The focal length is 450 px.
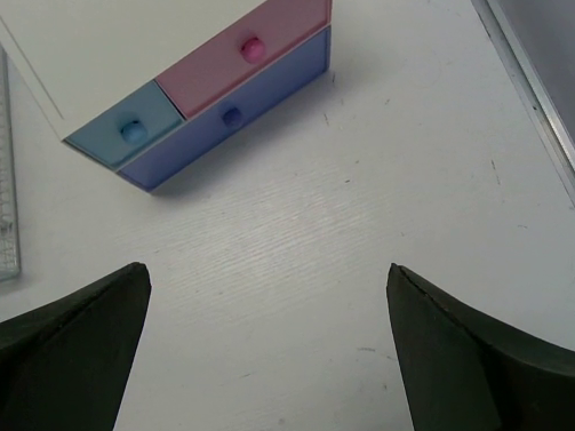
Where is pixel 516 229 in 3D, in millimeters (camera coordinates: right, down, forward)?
(217, 13, 423)

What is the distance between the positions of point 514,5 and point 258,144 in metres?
0.317

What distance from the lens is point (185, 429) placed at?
412 millimetres

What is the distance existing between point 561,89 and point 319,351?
0.365 meters

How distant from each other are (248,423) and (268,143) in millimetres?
272

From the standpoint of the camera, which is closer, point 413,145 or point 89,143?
point 89,143

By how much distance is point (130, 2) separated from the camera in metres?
0.323

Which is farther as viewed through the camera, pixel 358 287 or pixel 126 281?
pixel 358 287

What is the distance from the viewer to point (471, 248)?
1.388 ft

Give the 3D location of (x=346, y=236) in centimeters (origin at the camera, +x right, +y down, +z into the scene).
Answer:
(5.8, 2.0, 43.5)

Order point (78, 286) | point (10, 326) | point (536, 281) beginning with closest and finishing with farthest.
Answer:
point (10, 326), point (536, 281), point (78, 286)

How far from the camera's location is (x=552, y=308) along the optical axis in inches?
15.97

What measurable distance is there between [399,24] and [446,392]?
45.6cm

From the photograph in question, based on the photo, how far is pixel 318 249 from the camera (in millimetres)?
435

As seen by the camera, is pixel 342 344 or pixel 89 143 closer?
pixel 89 143

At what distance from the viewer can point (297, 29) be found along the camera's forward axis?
1.203 feet

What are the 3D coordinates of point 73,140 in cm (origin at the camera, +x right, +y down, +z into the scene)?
(-15.0, -5.3, 31.3)

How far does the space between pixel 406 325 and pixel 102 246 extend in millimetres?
396

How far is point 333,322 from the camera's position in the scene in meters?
0.420

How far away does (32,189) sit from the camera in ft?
1.558

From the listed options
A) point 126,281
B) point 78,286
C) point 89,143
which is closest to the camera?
point 126,281

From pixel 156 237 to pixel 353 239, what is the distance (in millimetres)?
198

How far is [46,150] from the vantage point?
48.2cm
